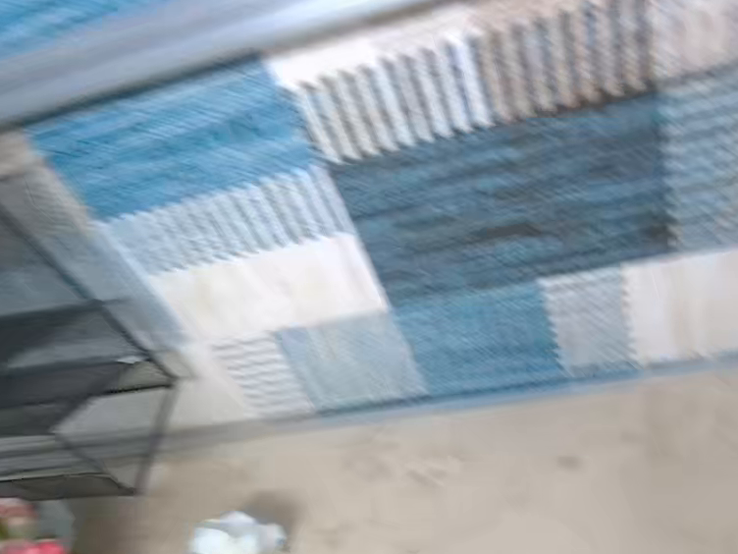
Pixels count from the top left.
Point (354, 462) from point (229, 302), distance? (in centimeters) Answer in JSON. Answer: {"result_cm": 18.6}
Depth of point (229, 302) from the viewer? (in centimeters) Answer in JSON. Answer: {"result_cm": 65.1}
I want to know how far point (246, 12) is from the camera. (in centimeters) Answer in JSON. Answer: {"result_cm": 41.0}
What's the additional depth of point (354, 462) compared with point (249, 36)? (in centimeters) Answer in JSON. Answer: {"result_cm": 22.1}
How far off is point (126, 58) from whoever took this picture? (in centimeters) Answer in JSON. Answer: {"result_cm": 44.7}
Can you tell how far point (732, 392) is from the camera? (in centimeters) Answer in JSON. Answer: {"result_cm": 52.5}
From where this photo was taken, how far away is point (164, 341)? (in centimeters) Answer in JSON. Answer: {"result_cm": 70.3}
